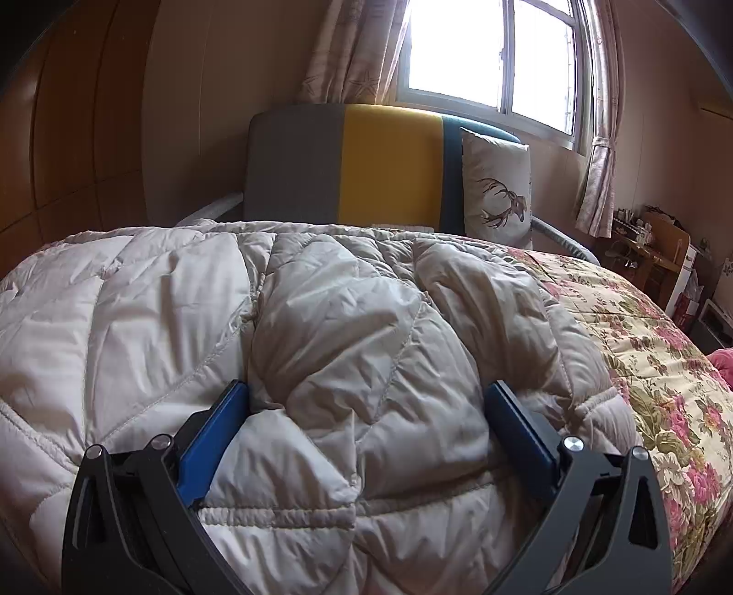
### Give the 3D distance separating the spot at 243,117 and the spot at 523,137.
1.430 metres.

### depth of the spot at 523,137
1.121 metres.

### Measure how far the spot at 600,241 and the spot at 351,77 are from each other.
1.750 metres.

### What's the distance to the spot at 362,130 from the camera position?
0.891 metres.

### Which sits further from the lens, the spot at 600,241 or the spot at 351,77?
The spot at 600,241.

### Guess how far the spot at 243,117 is from the lens.
1.026 metres.

### Distance of the spot at 371,70 from the lens?
0.863 metres.

